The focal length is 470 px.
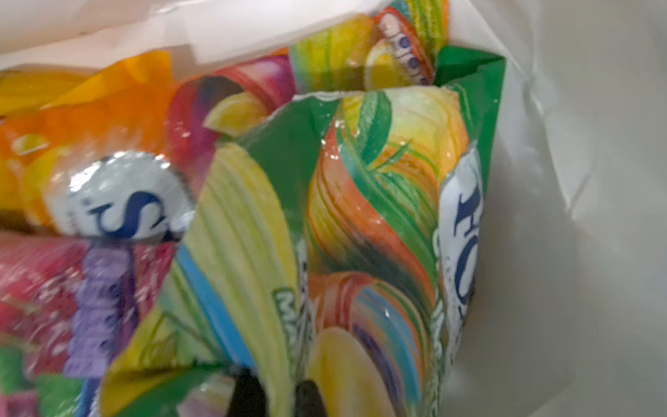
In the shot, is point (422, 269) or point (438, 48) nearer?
point (422, 269)

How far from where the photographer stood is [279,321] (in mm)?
84

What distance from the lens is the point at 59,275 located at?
0.133m

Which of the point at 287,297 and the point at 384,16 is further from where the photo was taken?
the point at 384,16

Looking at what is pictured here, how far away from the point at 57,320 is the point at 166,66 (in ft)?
0.253

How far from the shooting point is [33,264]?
0.431 ft

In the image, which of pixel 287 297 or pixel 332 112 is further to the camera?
pixel 332 112

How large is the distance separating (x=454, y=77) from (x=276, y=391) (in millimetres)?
111

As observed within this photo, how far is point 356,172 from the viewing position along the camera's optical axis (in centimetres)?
11.1

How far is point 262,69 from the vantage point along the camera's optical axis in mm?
140

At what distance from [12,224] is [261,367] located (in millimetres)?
105

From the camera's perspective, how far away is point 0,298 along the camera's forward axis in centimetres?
12.8

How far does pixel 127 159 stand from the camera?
0.132 metres

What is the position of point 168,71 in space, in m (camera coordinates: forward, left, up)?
(0.144, 0.054, 0.042)

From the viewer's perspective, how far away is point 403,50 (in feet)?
0.489

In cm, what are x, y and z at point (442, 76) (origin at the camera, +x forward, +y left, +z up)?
(15.4, -3.6, 4.2)

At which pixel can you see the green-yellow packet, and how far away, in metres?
(358, 213), 0.109 metres

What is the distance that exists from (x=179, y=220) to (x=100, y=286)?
28 millimetres
